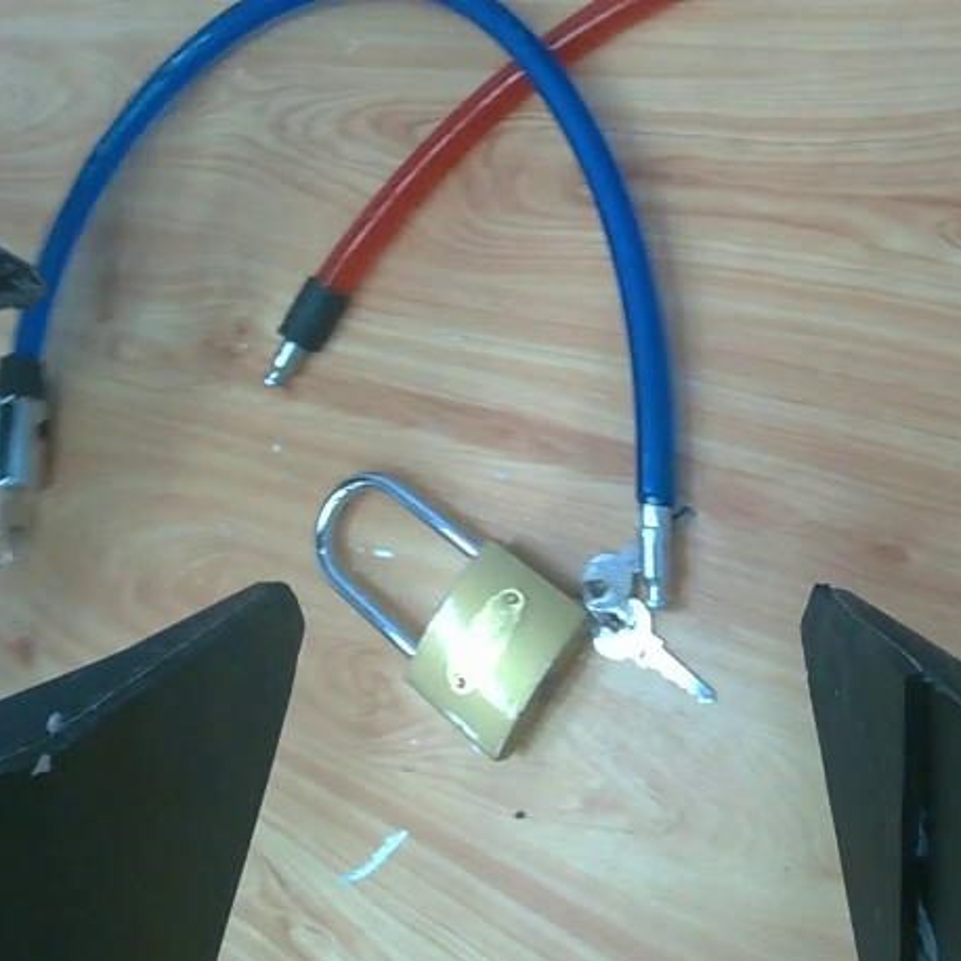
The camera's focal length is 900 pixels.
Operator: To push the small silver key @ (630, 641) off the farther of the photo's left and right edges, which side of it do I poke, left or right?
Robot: right
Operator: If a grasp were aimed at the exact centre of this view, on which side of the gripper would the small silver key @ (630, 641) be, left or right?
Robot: right
